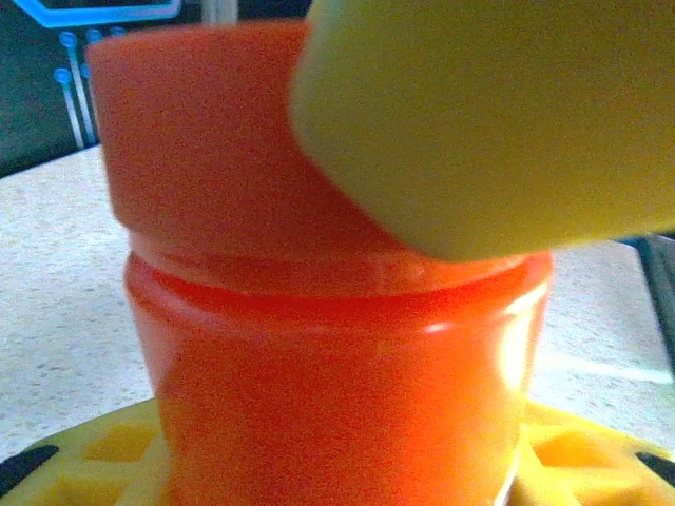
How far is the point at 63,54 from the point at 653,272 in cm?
77.4

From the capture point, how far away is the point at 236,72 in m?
0.04

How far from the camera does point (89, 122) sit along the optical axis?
55.8cm

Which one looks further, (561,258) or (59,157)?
(59,157)

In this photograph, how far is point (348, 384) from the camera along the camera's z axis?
0.144 feet

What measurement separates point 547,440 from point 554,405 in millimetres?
305

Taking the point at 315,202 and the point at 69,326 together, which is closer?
the point at 315,202

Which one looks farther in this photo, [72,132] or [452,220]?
[72,132]

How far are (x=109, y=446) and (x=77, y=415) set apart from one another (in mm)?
249

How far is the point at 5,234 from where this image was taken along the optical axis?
386mm

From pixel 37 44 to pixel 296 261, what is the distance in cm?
59.5

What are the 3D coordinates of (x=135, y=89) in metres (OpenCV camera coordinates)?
(-0.020, -0.016, 0.040)

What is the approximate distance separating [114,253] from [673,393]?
518 mm

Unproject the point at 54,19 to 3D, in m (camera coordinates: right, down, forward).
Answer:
(-0.330, -0.271, 0.474)

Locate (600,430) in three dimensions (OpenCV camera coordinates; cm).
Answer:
(4.3, 2.9, 6.6)

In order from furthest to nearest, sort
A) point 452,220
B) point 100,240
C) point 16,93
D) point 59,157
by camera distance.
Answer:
1. point 59,157
2. point 16,93
3. point 100,240
4. point 452,220

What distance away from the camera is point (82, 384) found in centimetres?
28.0

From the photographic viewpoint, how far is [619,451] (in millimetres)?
61

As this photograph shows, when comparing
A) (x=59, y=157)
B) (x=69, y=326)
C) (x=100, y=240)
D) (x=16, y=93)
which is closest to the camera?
(x=69, y=326)

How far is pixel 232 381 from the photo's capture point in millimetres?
46

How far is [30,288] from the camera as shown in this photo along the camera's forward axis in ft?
1.11

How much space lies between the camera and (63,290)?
1.126 ft

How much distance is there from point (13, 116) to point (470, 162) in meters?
0.60
